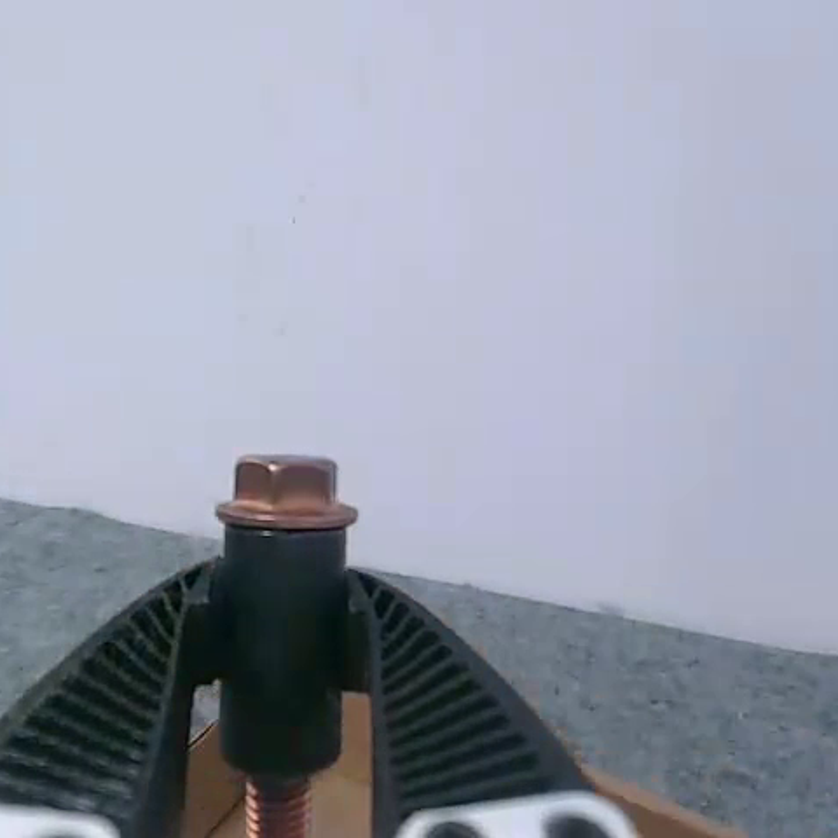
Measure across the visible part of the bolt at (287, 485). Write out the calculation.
Real span ~ 1.0 cm
Endpoints: (287, 456), (287, 529)
Apparent span = 529 - 456 = 73 px
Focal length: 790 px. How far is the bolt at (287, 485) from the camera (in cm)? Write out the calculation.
Distance = focal length * real span / apparent span = 790 * 1.0 / 73 = 10.8 cm
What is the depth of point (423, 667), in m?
0.097
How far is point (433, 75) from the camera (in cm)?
36.2
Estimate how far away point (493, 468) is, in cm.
41.7
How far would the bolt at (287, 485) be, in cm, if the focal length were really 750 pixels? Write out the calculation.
Distance = focal length * real span / apparent span = 750 * 1.0 / 73 = 10.3 cm
